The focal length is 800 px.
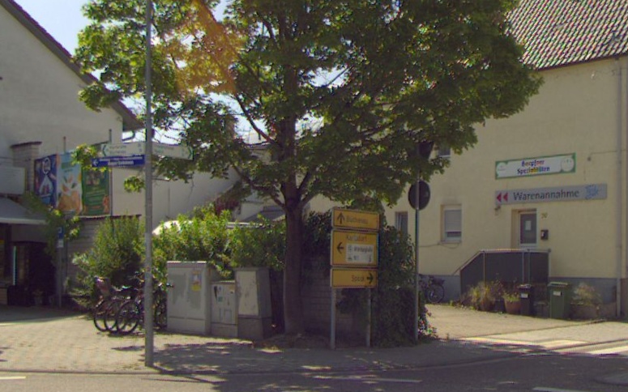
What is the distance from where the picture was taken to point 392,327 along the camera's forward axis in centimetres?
1610

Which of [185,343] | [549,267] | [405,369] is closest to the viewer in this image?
[405,369]

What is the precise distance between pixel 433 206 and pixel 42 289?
14086mm

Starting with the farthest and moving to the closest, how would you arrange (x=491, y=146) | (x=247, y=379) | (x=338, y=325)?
(x=491, y=146) → (x=338, y=325) → (x=247, y=379)

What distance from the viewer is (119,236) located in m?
21.0

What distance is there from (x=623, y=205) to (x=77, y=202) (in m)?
16.6

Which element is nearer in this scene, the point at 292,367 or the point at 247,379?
the point at 247,379

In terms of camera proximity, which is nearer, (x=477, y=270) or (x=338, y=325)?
(x=338, y=325)

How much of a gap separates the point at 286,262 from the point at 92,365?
480cm

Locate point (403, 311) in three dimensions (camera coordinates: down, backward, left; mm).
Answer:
(2379, -16965, -1909)

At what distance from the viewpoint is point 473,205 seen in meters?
28.4

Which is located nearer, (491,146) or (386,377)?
(386,377)

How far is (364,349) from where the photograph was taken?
1360cm

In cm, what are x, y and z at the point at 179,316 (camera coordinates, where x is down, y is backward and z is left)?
(254, -1725, 292)

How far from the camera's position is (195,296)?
16865 mm

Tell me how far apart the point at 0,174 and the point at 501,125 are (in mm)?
16718

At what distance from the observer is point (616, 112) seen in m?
24.8

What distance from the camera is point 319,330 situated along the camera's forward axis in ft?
51.1

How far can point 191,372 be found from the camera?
35.2 feet

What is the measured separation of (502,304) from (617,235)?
4046 millimetres

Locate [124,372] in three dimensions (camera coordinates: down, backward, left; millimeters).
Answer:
(2325, -10801, 2592)

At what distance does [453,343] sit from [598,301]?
1062 cm

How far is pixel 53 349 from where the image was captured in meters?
13.3
